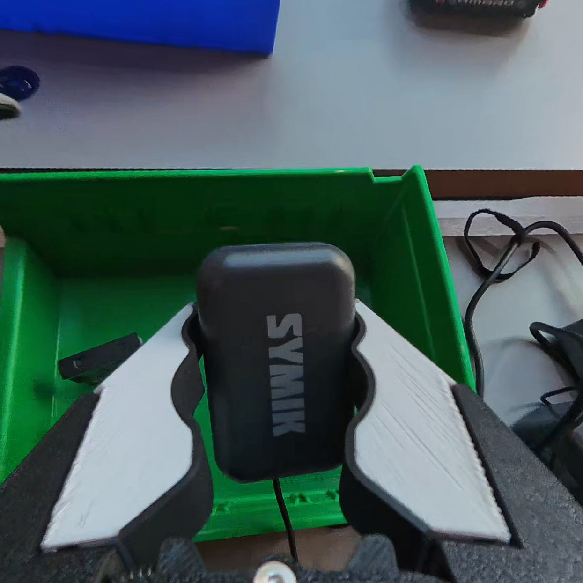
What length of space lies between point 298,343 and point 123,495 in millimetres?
61

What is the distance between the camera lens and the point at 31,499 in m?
0.06

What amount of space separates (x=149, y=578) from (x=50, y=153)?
307 mm

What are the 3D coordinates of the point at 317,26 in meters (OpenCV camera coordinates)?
(0.020, -0.222, 0.360)

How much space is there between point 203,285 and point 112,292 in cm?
24.4

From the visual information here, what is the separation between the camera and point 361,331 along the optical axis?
11.8 centimetres

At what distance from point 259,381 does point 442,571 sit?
0.07 metres

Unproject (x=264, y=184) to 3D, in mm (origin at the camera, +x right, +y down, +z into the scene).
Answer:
(-19, -67, 258)

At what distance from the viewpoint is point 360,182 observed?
0.880ft

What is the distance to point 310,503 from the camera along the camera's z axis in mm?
198

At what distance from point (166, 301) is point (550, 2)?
45.4 cm

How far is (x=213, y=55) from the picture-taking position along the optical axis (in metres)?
0.33

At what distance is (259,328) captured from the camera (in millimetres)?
107

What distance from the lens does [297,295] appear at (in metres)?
0.11

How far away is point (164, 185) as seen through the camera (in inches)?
9.82

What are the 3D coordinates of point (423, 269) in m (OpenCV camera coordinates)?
(0.086, -0.012, 0.257)

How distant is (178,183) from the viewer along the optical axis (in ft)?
0.82
